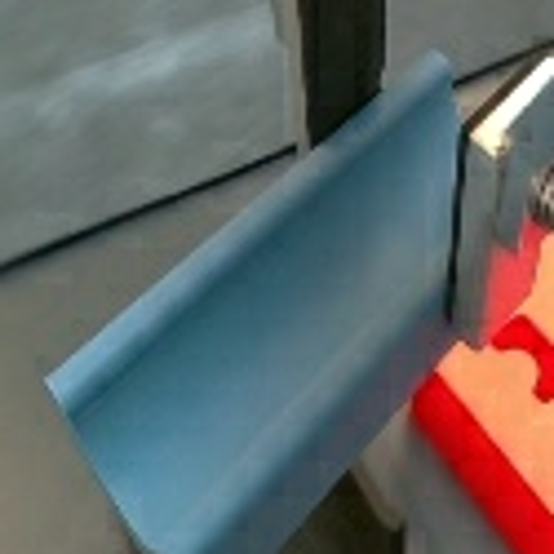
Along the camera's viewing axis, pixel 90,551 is 0.368 metres out.
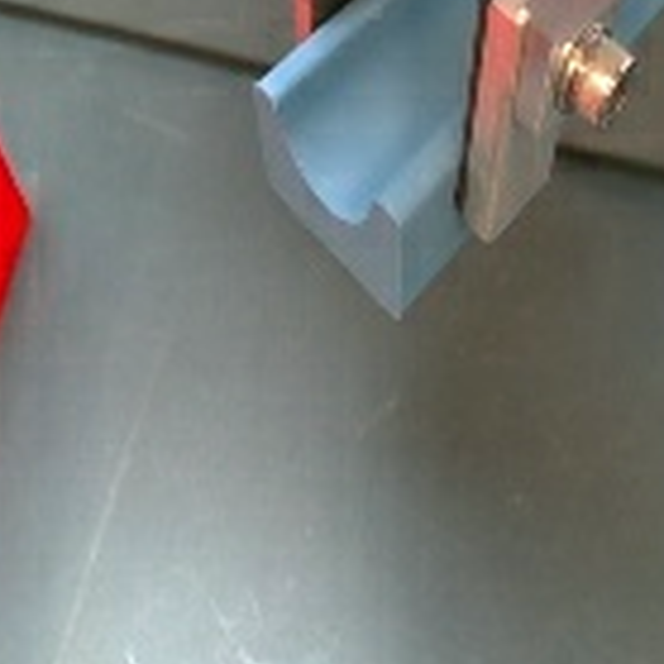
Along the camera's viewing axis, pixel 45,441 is 0.236 metres out.
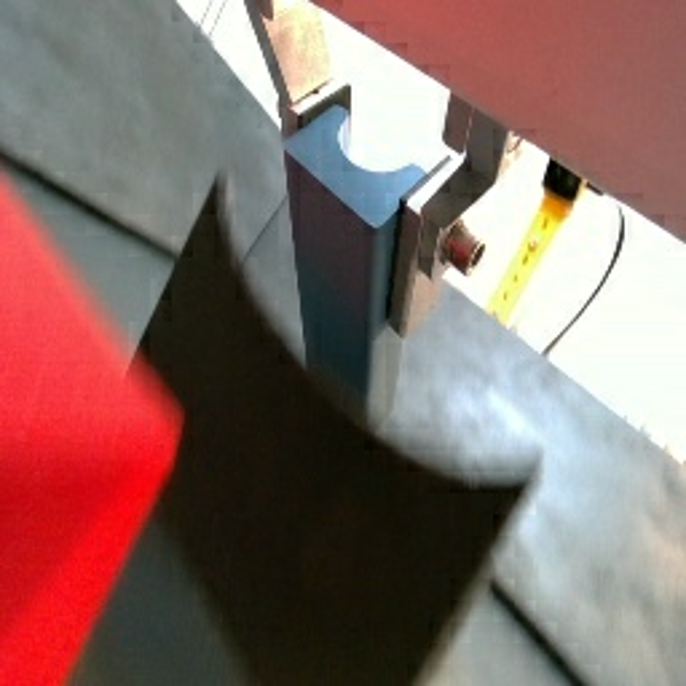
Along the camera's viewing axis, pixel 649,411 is 0.557 metres out.
